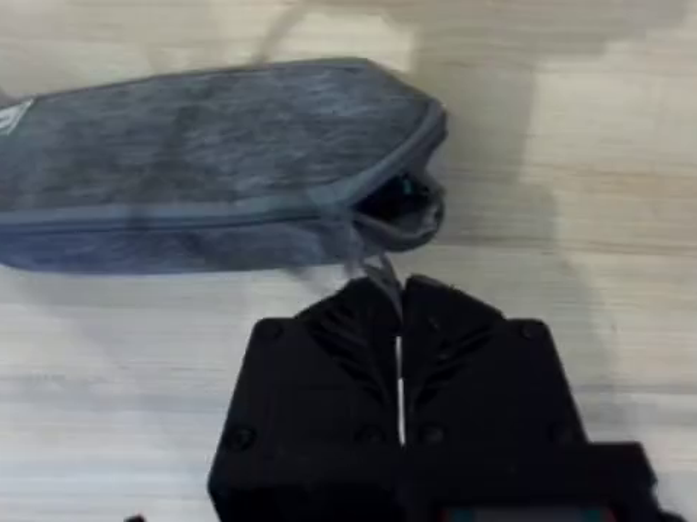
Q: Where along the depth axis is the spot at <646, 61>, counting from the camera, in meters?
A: It's roughly 0.241 meters from the lens.
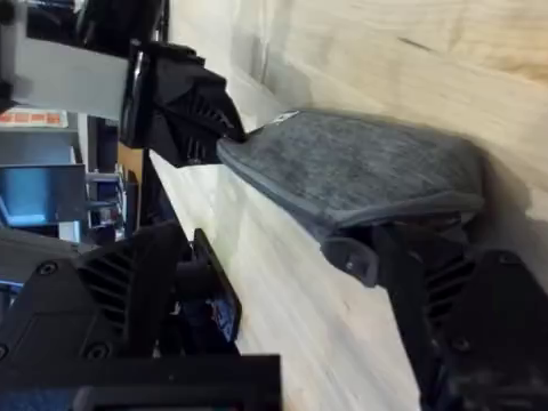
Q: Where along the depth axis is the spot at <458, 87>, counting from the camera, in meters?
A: It's roughly 0.241 meters from the lens.
